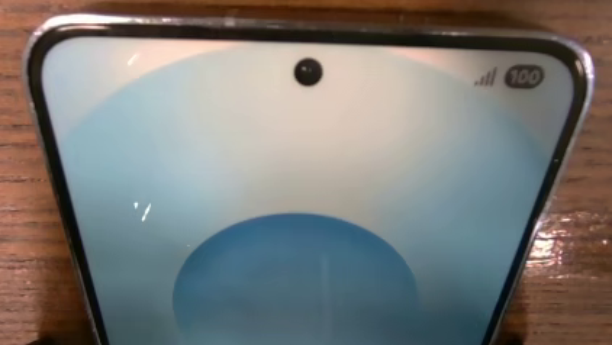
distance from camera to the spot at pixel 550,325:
9.6 centimetres
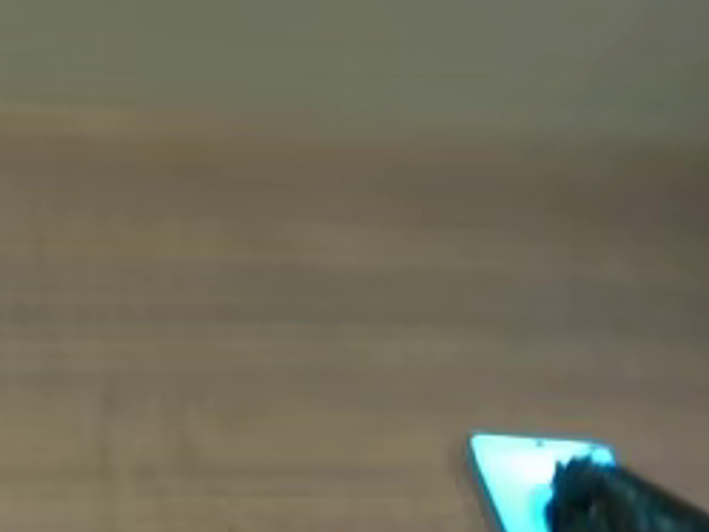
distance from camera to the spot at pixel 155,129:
62.6 centimetres
